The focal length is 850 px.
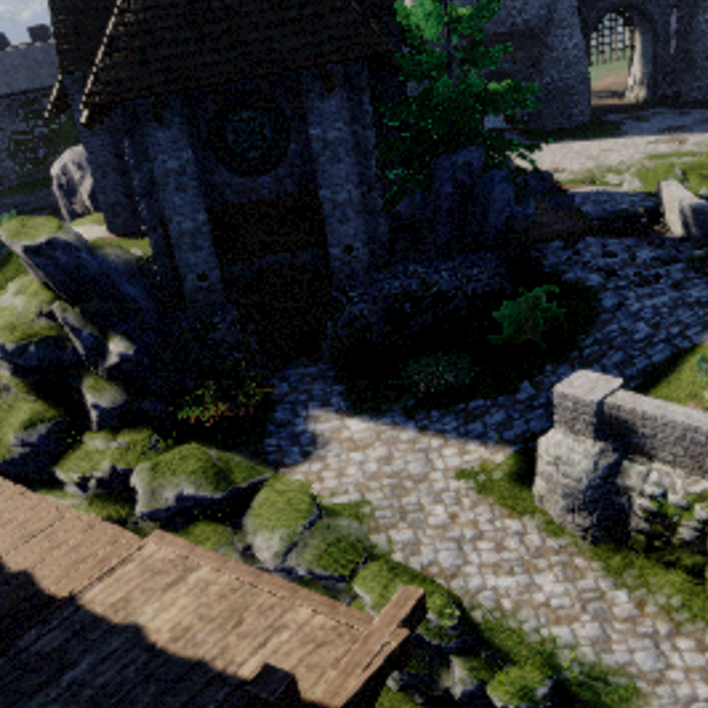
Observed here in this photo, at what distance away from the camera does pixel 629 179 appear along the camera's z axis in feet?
119

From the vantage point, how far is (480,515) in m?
17.5

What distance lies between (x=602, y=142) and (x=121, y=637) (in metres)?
49.1

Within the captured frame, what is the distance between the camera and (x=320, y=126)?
2081cm

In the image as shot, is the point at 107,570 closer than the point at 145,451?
Yes

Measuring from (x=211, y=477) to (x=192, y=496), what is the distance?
0.58 metres

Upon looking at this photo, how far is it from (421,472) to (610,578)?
4.62 m

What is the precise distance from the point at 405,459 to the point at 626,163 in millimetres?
33158

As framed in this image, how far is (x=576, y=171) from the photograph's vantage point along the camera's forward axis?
154 feet

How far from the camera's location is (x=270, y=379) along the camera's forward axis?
2260 centimetres

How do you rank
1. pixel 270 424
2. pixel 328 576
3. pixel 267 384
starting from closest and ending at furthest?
pixel 328 576 → pixel 270 424 → pixel 267 384

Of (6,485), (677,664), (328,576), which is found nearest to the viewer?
(6,485)

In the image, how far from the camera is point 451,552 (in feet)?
54.6

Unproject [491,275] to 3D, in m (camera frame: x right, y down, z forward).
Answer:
(3.57, -1.97, 22.67)

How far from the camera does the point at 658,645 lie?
1477 centimetres

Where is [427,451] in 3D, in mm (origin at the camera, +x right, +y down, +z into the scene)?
(1648, 2259, 19221)

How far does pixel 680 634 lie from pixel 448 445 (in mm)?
6348

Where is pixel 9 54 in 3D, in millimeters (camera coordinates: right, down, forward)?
(-22194, -19004, 56045)

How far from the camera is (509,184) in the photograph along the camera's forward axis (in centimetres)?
2193

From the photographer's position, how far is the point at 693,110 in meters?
58.2

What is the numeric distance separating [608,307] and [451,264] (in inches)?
164

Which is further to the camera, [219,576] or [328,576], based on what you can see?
[328,576]
